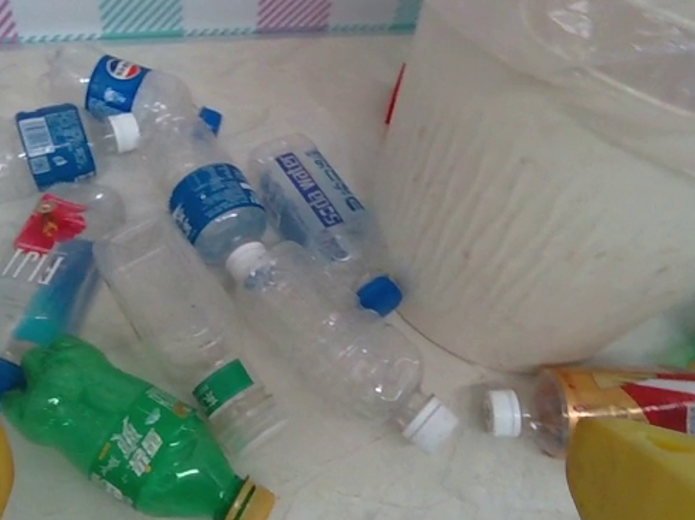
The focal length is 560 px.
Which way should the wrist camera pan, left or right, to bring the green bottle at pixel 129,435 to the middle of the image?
Left
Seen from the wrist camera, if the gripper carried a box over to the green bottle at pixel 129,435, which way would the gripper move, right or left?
Left
